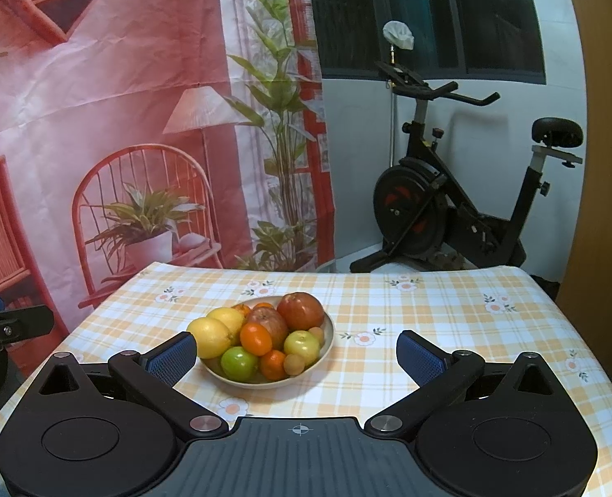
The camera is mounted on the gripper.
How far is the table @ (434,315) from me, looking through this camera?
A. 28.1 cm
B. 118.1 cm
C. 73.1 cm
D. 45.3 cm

D

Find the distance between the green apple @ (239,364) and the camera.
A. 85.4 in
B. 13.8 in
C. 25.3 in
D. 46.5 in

B

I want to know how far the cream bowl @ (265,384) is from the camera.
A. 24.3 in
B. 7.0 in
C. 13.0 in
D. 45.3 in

C

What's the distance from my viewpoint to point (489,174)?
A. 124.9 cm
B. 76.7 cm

A

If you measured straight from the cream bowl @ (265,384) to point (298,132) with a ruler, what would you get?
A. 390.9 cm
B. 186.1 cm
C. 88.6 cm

C

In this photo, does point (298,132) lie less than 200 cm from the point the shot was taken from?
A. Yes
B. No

A

